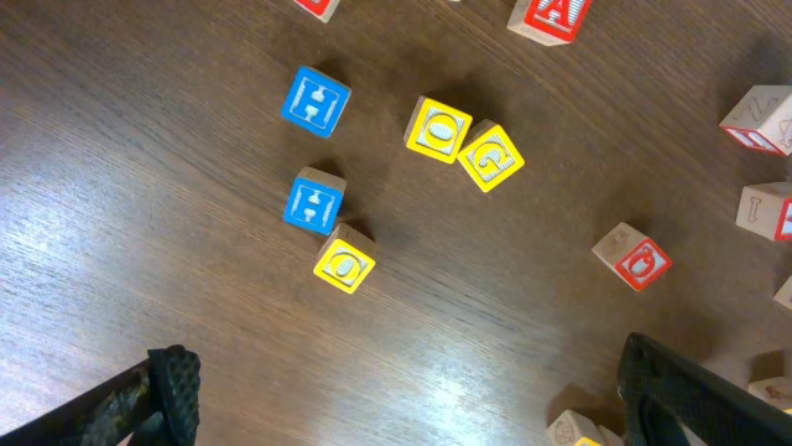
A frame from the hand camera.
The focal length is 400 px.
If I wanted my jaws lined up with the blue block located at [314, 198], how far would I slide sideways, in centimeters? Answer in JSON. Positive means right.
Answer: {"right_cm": -4.9}
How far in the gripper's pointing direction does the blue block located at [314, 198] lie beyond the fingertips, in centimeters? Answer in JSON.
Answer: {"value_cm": 15.5}
